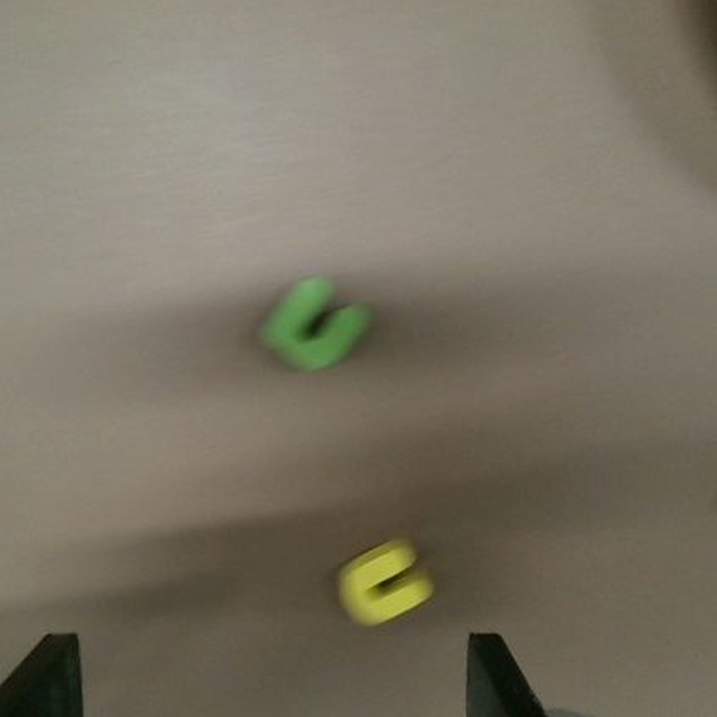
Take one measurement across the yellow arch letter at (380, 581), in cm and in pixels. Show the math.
Physical span ~ 2.5 cm
Endpoints: (366, 552), (398, 616)
Span in pixels = sqrt((398 - 366)**2 + (616 - 552)**2) = 72 px
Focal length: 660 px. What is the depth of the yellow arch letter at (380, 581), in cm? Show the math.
Distance from the camera = focal length * physical span / span in pixels = 660 * 2.5 / 72 = 22.9 cm
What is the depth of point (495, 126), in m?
0.196
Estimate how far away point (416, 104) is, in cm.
19.4
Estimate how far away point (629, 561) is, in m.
0.233
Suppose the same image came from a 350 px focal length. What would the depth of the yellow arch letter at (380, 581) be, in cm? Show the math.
Distance from the camera = focal length * physical span / span in pixels = 350 * 2.5 / 72 = 12.2 cm
